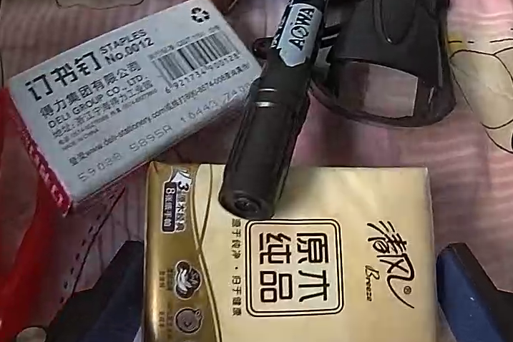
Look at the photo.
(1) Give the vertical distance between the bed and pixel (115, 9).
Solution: 0.0 cm
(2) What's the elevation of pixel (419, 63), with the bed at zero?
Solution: 2.0 cm
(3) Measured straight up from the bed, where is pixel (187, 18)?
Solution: 1.8 cm
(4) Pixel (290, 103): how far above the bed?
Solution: 2.8 cm
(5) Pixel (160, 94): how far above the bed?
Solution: 2.2 cm
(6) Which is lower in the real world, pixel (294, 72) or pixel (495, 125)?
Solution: pixel (495, 125)
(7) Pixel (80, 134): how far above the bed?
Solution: 2.6 cm
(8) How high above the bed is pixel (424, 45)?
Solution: 2.0 cm
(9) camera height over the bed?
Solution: 12.7 cm
